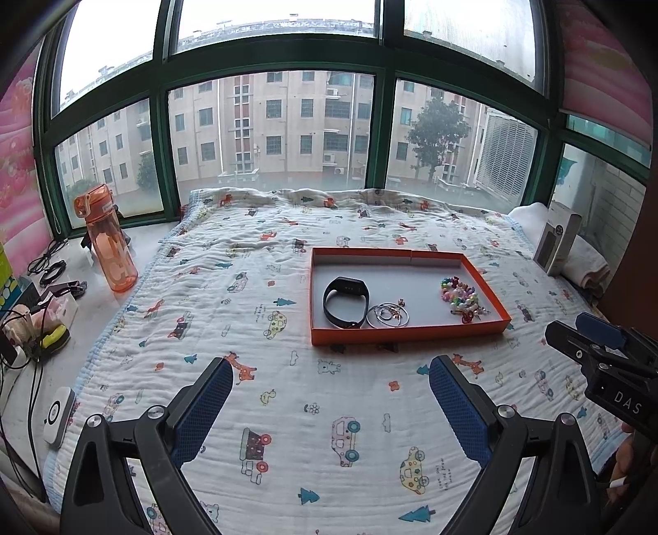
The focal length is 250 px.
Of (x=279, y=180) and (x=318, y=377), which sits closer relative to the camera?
(x=318, y=377)

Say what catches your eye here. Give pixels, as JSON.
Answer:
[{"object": "orange water bottle", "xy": [109, 242]}]

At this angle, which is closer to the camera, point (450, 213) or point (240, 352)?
point (240, 352)

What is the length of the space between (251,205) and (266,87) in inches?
12.82

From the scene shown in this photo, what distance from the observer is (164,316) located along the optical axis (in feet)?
1.073

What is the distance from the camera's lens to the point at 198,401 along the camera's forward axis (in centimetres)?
7.4

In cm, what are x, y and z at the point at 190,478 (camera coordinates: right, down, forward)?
(-13.2, 18.1, 16.0)

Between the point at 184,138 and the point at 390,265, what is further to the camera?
the point at 184,138

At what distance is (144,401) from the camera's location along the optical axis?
0.707 ft

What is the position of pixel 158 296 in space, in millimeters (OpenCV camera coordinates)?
(-293, 17, 362)

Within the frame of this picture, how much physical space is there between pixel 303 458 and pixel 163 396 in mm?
174

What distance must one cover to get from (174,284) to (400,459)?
0.420 meters

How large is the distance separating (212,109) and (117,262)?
1.499 ft

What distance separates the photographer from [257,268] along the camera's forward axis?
0.433 meters

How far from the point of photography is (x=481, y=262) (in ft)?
1.601

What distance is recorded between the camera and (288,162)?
621mm

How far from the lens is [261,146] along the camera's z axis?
585 millimetres

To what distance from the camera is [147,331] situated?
303mm
